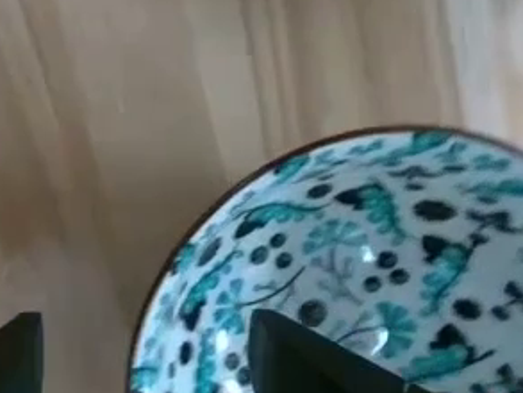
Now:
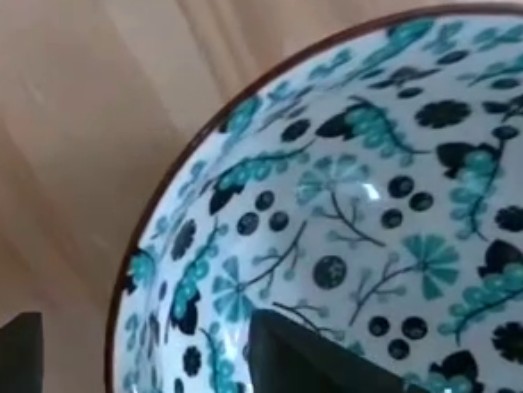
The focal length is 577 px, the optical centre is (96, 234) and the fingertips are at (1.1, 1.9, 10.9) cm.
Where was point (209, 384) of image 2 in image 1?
[194, 376]
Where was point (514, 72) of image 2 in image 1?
[495, 193]
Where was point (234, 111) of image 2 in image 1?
[289, 161]
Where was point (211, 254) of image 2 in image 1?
[224, 271]
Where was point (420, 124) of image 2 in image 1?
[416, 213]
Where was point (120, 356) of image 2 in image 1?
[151, 316]
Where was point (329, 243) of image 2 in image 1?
[317, 290]
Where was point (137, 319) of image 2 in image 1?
[167, 299]
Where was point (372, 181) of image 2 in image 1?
[365, 249]
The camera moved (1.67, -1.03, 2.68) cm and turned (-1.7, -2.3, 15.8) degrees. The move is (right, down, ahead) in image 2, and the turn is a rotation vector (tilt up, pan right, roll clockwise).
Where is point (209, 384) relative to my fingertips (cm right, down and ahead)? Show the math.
Same point in image 1: (194, 376)
Lens distortion: small
With the camera's turn undone = (194, 376) rotated by (1.7, 2.3, -15.8) degrees = (250, 324)
Shift in y = 324 - 384 = -60 px
Pixels from centre = 324 - 234 = 90 px
Depth = (focal length · move down - pixels from centre · move ahead) / shift = (577 · (-1.03) - 90 · 2.68) / (-60) = (-594.31 - 241.2) / (-60) = -835.51 / (-60) = 13.9 cm
Right of the camera = (x - centre x) · depth / focal length = (209 - 96) · 13.9 / 577 = 2.7 cm
Down from the camera = (y - centre y) · depth / focal length = (384 - 234) · 13.9 / 577 = 3.6 cm
Offset = (right, down, depth) - fingertips = (2.7, 3.6, 13.9) - (1.1, 1.9, 10.9) = (1.6, 1.7, 3.0) cm
Would the fingertips close on that exact spot? no
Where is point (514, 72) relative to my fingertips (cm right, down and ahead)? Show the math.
Same point in image 1: (495, 193)
Lens distortion: small
With the camera's turn undone = (495, 193) rotated by (1.7, 2.3, -15.8) degrees = (502, 60)
Shift in x = 502 - 514 = -12 px
Pixels from centre = 502 - 96 = 406 px
Depth = (focal length · move right - pixels from centre · move ahead) / shift = (577 · 1.67 - 406 · 2.68) / (-12) = (963.59 - 1088.08) / (-12) = -124.49 / (-12) = 10.4 cm
Right of the camera = (x - centre x) · depth / focal length = (514 - 96) · 10.4 / 577 = 7.5 cm
Down from the camera = (y - centre y) · depth / focal length = (72 - 234) · 10.4 / 577 = -2.9 cm
Offset = (right, down, depth) - fingertips = (7.5, -2.9, 10.4) - (1.1, 1.9, 10.9) = (6.4, -4.8, -0.5) cm
Would the fingertips close on that exact spot? no
